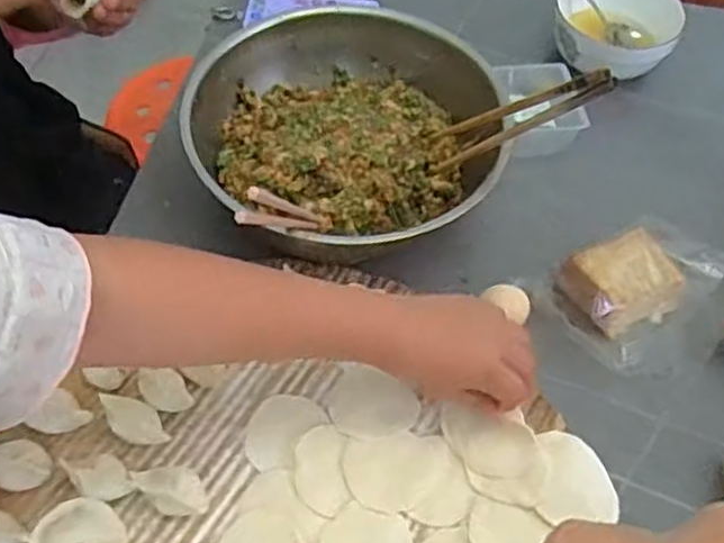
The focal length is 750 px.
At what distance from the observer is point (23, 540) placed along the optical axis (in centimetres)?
47.7

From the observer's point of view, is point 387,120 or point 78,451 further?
point 387,120

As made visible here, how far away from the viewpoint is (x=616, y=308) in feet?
1.94

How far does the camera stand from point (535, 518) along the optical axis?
0.50 m

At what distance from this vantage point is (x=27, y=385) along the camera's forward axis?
36.6 centimetres

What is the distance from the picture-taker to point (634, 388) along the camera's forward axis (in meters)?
0.58

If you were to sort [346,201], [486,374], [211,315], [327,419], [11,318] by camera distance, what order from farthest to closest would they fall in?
[346,201] > [327,419] > [486,374] > [211,315] > [11,318]

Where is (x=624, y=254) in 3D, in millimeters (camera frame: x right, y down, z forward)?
(207, -13, 597)

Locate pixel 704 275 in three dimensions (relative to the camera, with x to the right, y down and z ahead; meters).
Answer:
(0.263, 0.003, 0.583)

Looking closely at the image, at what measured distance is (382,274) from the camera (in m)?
0.62

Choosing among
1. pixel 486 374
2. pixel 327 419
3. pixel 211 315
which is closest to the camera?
pixel 211 315

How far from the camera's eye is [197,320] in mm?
431

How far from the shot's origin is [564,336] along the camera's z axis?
594 mm

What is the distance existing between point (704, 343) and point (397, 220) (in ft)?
0.86

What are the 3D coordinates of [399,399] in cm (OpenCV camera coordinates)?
(2.8, 9.5, 56.1)

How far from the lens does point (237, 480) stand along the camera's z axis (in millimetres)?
517

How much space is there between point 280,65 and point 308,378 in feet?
1.01

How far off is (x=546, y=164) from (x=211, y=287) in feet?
1.25

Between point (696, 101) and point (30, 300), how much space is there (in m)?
0.66

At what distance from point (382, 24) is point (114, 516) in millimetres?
473

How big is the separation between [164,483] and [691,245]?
1.432ft

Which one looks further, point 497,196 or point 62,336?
point 497,196

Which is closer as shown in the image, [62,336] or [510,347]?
[62,336]
